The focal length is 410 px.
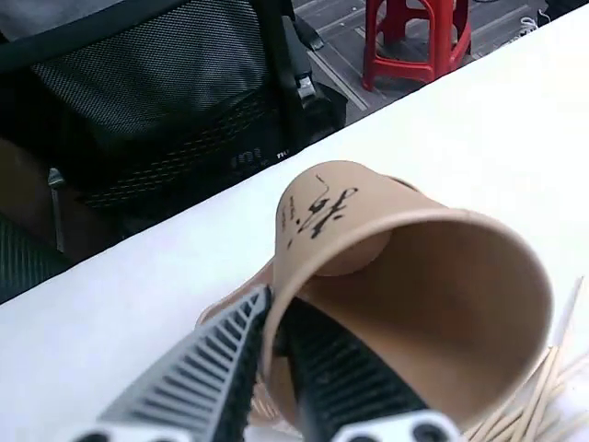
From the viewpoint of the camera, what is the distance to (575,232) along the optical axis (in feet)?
1.25

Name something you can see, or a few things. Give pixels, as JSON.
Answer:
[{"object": "brown paper cup", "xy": [414, 295]}]

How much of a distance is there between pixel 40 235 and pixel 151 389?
1.21 metres

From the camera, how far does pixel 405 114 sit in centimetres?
50.6

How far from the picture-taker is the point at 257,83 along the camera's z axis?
669 mm

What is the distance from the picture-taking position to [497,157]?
1.455 ft

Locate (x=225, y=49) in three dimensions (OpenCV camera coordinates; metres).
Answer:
(-0.096, -0.240, 0.582)

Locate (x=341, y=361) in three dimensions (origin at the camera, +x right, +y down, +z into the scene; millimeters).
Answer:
(11, 34, 101)

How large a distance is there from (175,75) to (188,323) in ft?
1.15

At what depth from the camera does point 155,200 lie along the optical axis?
77.2cm

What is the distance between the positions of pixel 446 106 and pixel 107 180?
0.55 meters

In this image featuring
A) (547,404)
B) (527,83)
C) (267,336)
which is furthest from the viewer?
(527,83)

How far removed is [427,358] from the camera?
0.16 m

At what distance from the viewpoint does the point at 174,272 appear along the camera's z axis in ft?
1.50

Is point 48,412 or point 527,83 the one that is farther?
point 527,83

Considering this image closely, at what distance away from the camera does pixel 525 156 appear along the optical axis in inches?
17.20

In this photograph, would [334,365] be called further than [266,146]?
No

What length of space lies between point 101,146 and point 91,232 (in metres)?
0.58
